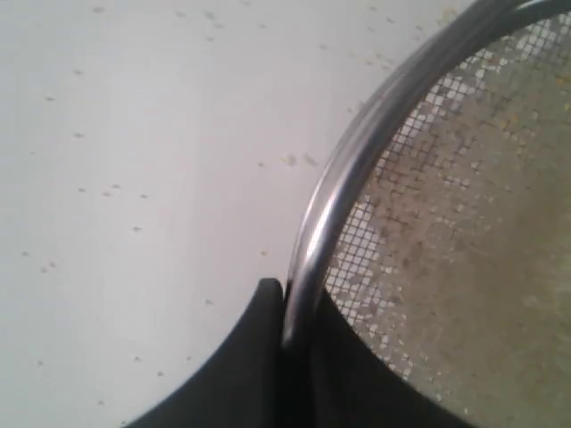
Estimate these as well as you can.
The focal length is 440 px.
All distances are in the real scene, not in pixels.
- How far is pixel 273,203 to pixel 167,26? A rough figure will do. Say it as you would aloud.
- eighty-five millimetres
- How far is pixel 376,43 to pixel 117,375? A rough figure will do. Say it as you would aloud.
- one hundred eighty-four millimetres
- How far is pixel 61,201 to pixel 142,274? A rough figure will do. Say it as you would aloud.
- forty-six millimetres
